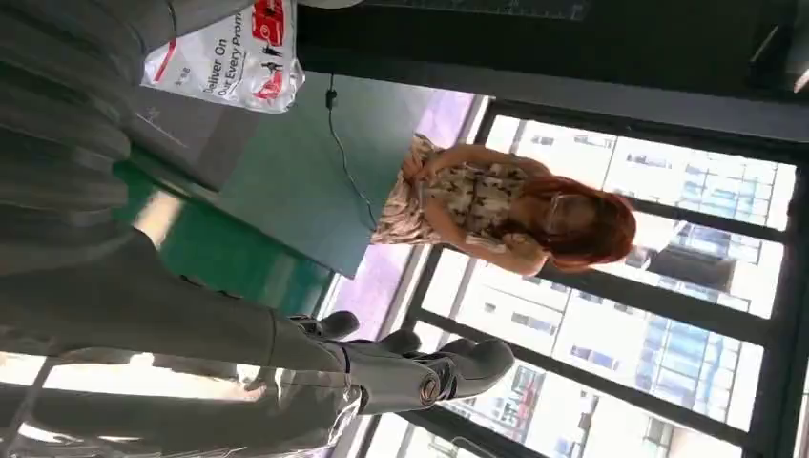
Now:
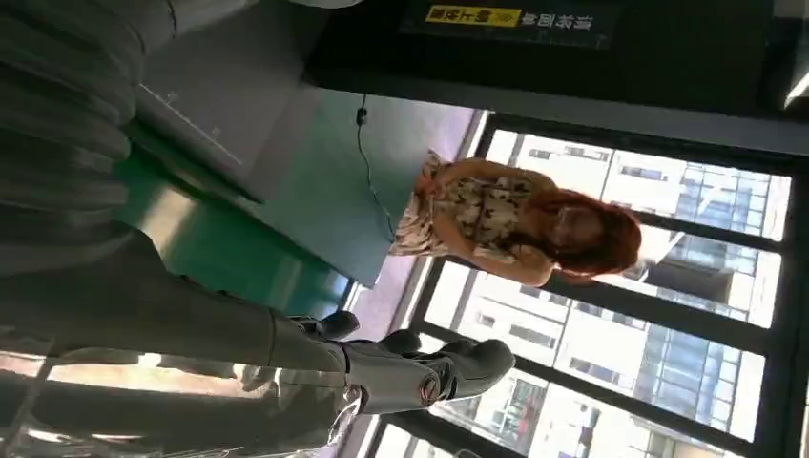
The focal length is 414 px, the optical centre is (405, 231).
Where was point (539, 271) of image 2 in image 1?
[531, 260]
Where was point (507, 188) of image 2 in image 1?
[499, 175]
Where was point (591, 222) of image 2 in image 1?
[584, 210]
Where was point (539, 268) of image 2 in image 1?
[531, 257]
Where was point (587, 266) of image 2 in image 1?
[580, 255]
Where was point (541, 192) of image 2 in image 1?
[533, 179]
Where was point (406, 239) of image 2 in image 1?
[396, 228]
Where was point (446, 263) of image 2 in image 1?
[445, 251]
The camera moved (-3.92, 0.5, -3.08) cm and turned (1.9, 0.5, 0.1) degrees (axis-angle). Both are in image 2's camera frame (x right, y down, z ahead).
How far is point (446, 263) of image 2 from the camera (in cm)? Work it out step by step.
Match in image 1: (445, 251)
Lens distortion: small
Corrected for the turn = (445, 251) rotated by (-1.9, -0.5, -0.1) degrees = (441, 265)
Shift in x = 441 - 446 = -5 px, too small to triangulate
Estimated depth ≈ 294.3 cm
